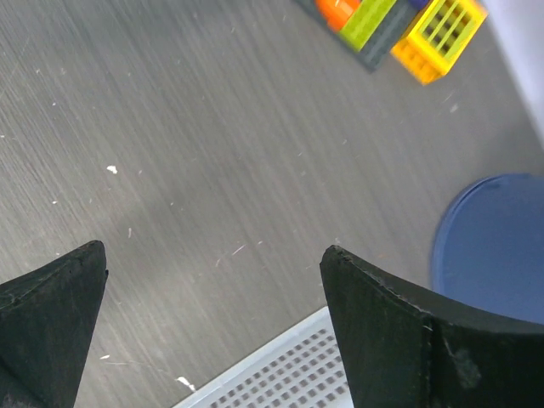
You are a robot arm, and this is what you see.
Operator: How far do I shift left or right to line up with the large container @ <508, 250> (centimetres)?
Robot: 29.5 cm to the right
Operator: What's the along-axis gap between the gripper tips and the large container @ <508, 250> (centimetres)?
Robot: about 12.0 cm
